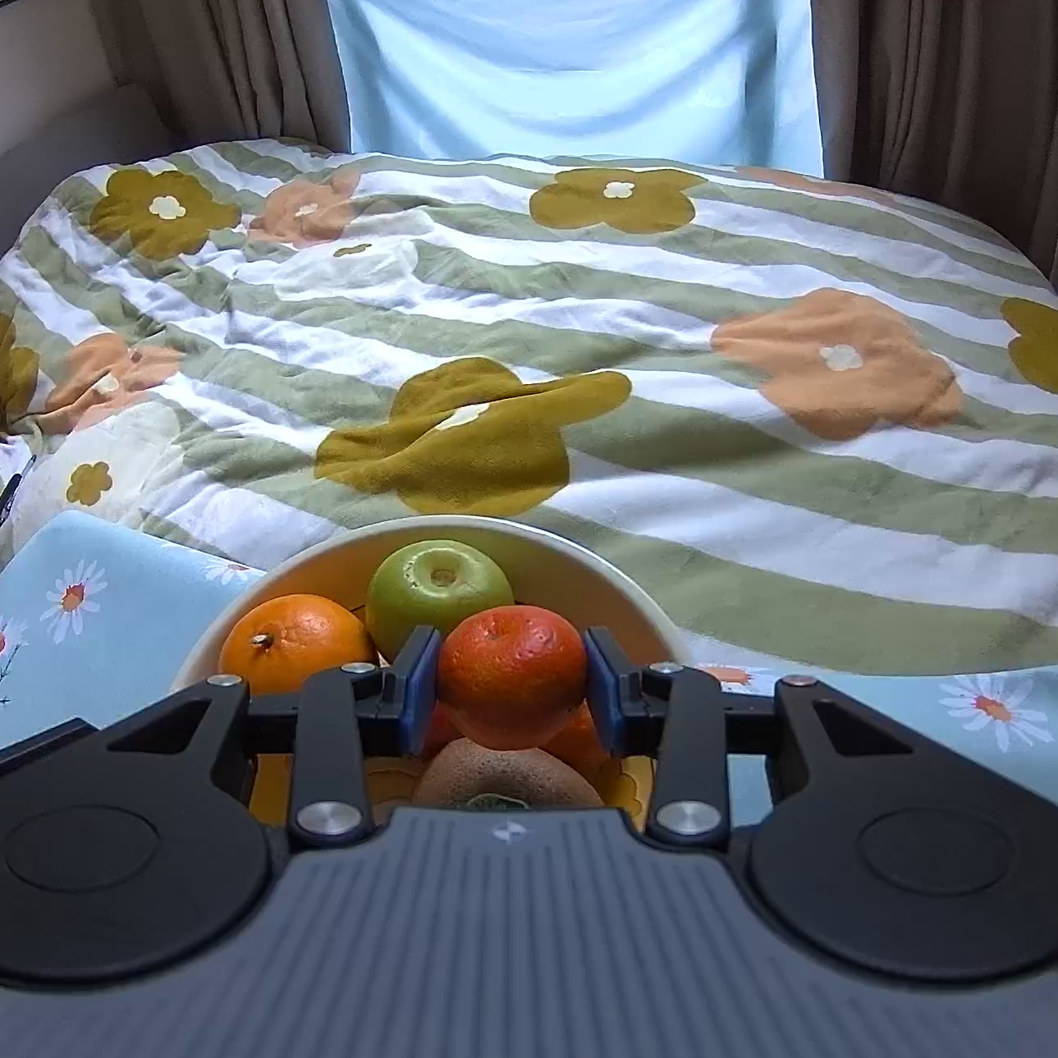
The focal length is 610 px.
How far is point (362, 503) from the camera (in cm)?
53.2
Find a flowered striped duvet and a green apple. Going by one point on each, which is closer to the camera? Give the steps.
Flowered striped duvet: at (815, 407), depth ≈ 52.8 cm
Green apple: at (432, 581), depth ≈ 20.4 cm
Comparison: 20.4 < 52.8
Answer: green apple
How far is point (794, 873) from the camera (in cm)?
4.5
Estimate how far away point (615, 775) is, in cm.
18.5
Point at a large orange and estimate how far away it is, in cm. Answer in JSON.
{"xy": [290, 637], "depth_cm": 19.3}
